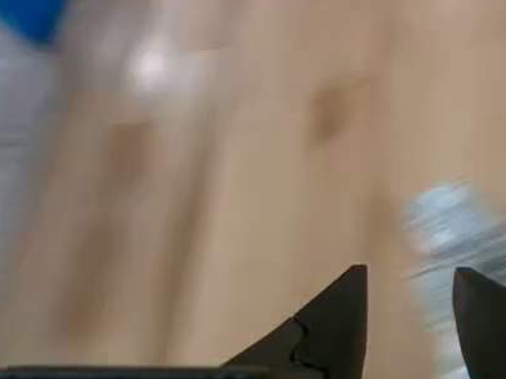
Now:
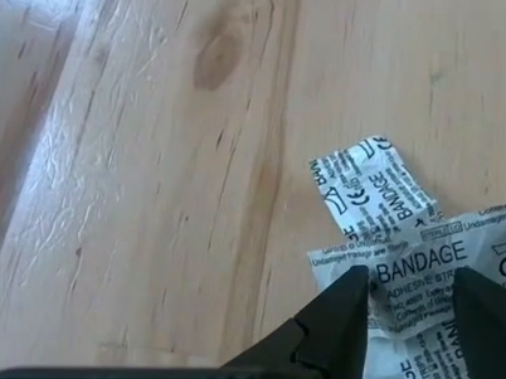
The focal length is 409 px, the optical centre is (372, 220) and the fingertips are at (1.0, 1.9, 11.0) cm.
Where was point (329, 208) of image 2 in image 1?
[420, 235]
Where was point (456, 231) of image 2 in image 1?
out of view
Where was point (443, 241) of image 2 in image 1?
[505, 251]
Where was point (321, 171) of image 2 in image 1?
[414, 207]
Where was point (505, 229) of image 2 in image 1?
out of view
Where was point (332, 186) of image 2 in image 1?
[423, 219]
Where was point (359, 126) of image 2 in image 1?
[443, 167]
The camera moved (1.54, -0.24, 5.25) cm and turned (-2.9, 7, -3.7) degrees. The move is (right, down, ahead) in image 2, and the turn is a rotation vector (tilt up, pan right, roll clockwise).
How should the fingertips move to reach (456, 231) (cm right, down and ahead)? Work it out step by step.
Same point in image 1: out of view, so can't triangulate
Depth by eye ≈ 11.0 cm
Right of the camera = (x − centre x) × depth ÷ focal length = (456 − 372) × 11.0 ÷ 409 = 2.3 cm
Down from the camera = (y − centre y) × depth ÷ focal length = (231 − 220) × 11.0 ÷ 409 = 0.3 cm
Offset = (right, down, depth) − fingertips = (2.3, 0.3, 11.0) − (1.0, 1.9, 11.0) = (1.3, -1.6, 0.0) cm
Between the fingers? maybe
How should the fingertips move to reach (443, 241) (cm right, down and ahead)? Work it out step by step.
Same point in image 1: (505, 251)
Lens distortion: small
Corrected for the turn = (505, 251) rotated by (2.9, -7, 3.7) degrees = (450, 236)
Disparity in x = 450 − 443 = 7 px, too small to triangulate
Depth by eye ≈ 11.0 cm
Right of the camera = (x − centre x) × depth ÷ focal length = (443 − 372) × 11.0 ÷ 409 = 1.9 cm
Down from the camera = (y − centre y) × depth ÷ focal length = (241 − 220) × 11.0 ÷ 409 = 0.6 cm
Offset = (right, down, depth) − fingertips = (1.9, 0.6, 11.0) − (1.0, 1.9, 11.0) = (0.9, -1.3, 0.0) cm
Between the fingers? maybe
